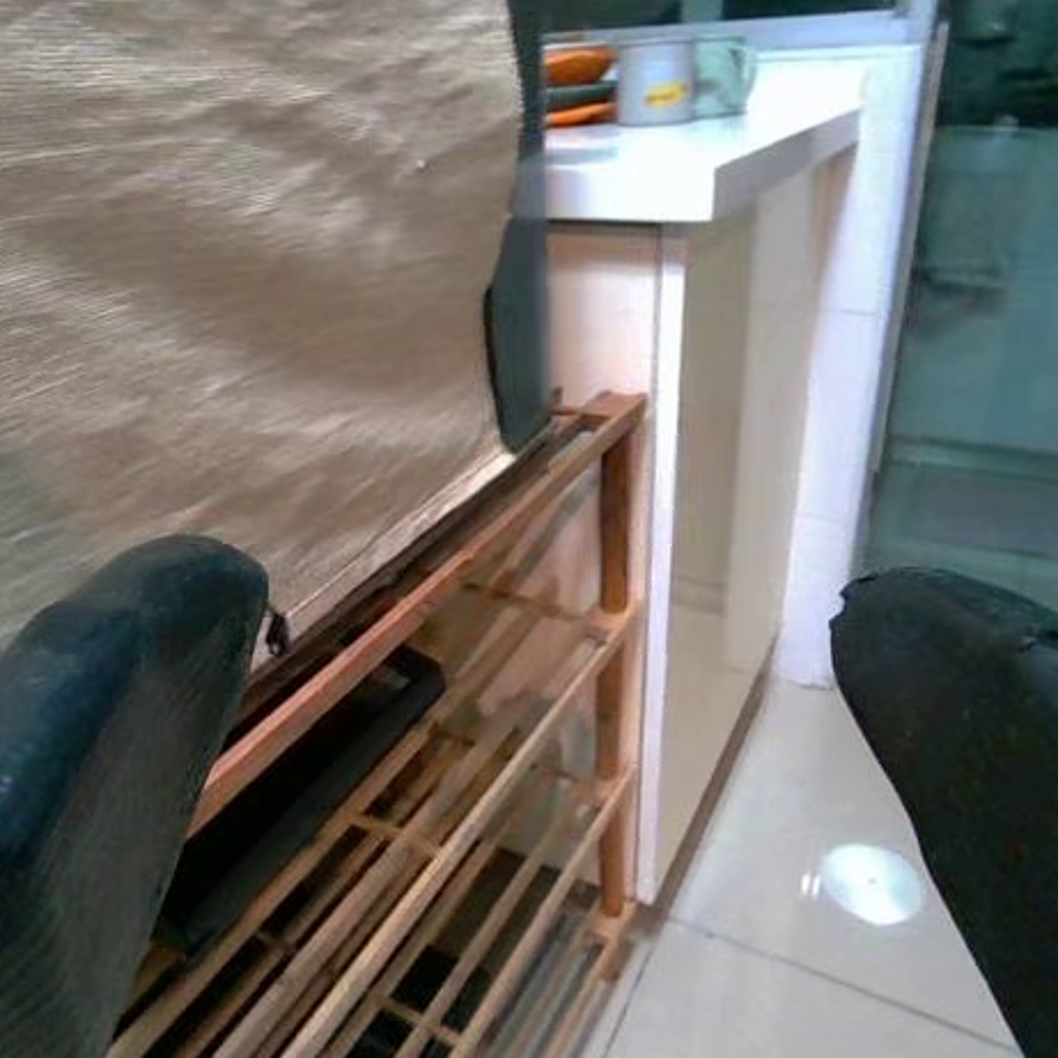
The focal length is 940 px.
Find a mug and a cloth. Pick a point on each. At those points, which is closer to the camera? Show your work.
Mug: pixel (675, 76), depth: about 90.4 cm
Cloth: pixel (115, 278), depth: about 29.0 cm
Comparison: 29.0 < 90.4
Closer: cloth
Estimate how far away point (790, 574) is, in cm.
119.0
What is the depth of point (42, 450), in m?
0.28
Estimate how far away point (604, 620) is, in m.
0.78
